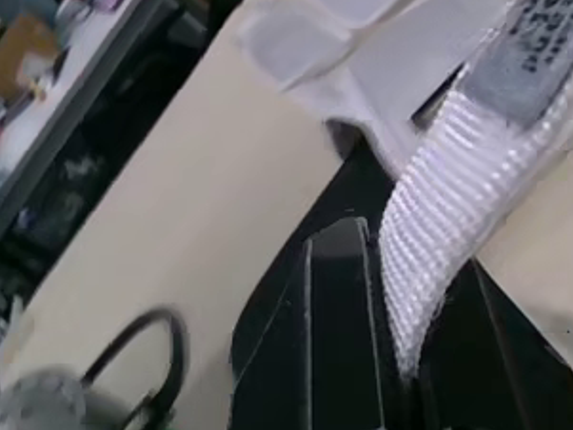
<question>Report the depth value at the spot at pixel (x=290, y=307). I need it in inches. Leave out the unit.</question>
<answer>2.8</answer>
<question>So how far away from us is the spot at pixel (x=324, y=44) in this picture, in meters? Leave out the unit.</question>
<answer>0.373</answer>
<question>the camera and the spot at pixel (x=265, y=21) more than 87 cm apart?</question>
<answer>No</answer>
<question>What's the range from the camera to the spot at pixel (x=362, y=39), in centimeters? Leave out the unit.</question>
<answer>35.8</answer>
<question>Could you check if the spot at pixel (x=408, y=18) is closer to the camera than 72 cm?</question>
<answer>Yes</answer>
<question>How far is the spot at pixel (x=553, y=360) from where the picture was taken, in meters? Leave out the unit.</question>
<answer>0.065</answer>
